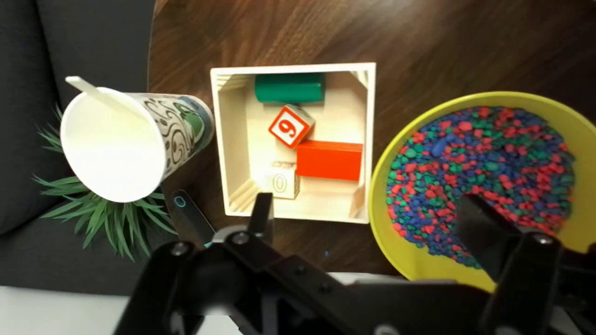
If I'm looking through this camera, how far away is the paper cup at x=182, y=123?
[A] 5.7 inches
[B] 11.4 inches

[B]

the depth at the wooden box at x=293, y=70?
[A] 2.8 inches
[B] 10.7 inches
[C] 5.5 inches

[B]

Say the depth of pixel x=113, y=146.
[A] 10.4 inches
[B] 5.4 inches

[A]

